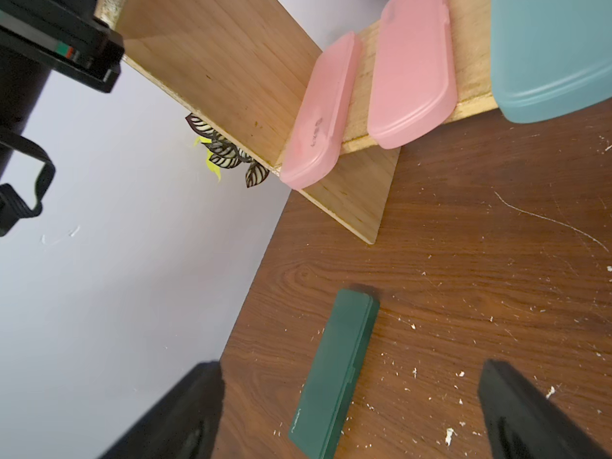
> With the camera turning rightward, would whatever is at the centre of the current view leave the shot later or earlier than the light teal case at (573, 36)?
Earlier.
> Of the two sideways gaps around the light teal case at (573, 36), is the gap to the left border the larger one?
Yes.
